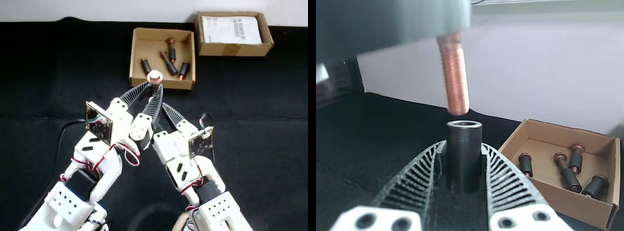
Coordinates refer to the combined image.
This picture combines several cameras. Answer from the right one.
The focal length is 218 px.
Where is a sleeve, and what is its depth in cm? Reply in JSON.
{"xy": [464, 156], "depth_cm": 11.9}
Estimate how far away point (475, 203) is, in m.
0.287
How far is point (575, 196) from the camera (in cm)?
24.4
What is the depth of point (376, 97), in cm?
70.0
